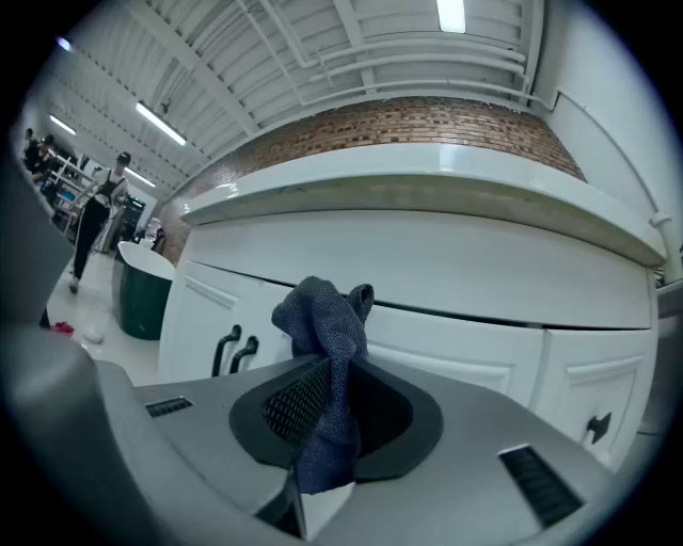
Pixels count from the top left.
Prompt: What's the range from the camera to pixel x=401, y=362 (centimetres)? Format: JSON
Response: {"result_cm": 12.2}

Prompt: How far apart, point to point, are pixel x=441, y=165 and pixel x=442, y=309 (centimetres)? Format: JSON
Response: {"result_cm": 12.6}

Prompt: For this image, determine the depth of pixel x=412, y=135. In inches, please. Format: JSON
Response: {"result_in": 36.2}

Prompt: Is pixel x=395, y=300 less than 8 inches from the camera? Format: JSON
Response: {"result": true}

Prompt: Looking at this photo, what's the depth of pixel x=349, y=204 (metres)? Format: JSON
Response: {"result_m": 0.176}

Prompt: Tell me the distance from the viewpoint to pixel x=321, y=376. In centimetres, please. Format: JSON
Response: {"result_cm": 8.6}

